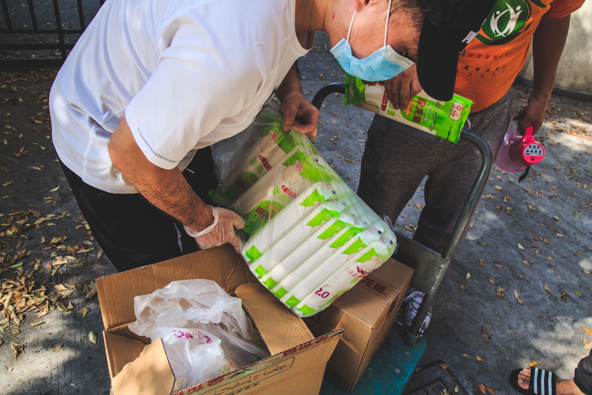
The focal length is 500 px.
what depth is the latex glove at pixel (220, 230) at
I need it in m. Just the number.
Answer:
1.184
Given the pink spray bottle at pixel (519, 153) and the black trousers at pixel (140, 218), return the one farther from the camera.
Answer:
pink spray bottle
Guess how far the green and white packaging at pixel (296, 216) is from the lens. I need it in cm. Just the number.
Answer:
116.9
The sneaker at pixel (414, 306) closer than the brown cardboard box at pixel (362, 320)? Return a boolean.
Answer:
false
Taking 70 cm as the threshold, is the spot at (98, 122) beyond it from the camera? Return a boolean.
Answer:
true
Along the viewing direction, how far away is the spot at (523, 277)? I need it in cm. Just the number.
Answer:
228.0
